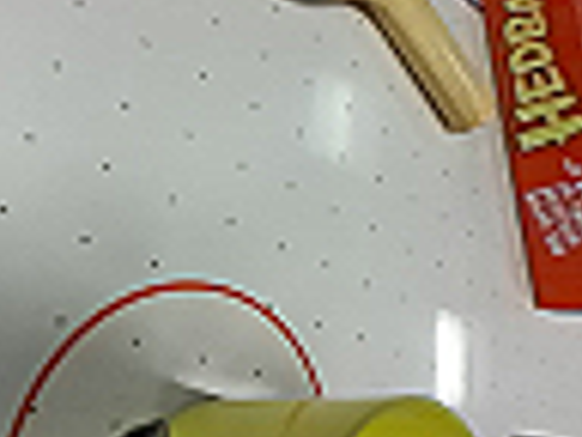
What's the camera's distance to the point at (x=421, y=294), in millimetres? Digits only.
280
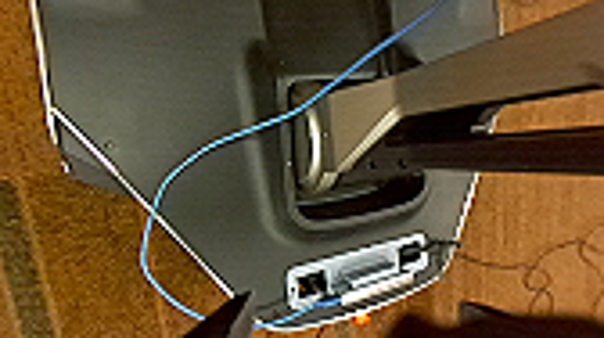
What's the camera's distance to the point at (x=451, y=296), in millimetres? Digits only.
997
